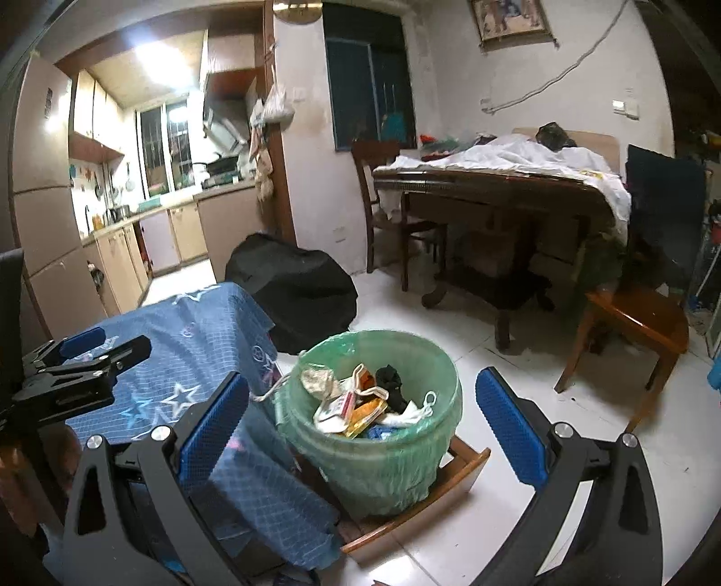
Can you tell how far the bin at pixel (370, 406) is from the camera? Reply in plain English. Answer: The depth is 15.6 inches.
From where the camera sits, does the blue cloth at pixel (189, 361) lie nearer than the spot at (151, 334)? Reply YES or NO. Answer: YES
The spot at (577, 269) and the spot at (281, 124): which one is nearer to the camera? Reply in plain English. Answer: It's the spot at (577, 269).
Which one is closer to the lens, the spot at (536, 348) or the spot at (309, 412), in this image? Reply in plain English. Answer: The spot at (309, 412), it seems.
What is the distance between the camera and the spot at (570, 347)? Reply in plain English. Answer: Somewhere near 39.5 inches.
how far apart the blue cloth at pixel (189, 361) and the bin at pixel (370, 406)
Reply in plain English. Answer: roughly 12.1 inches
